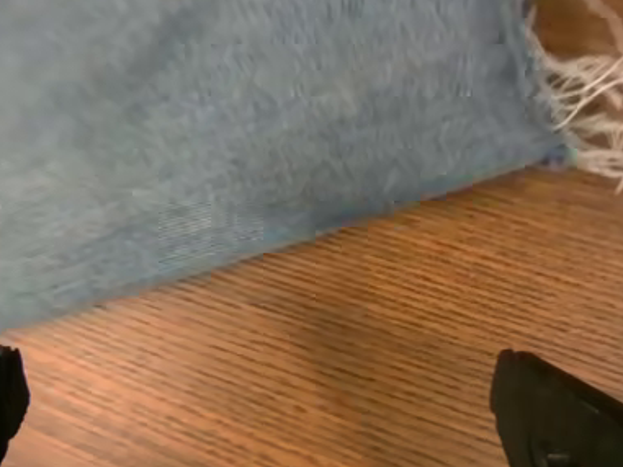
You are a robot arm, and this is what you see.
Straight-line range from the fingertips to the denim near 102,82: 99 mm.
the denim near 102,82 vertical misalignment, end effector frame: Up 32 mm.
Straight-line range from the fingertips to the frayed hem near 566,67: 98 mm.
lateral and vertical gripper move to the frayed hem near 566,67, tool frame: Right 72 mm, then up 44 mm.
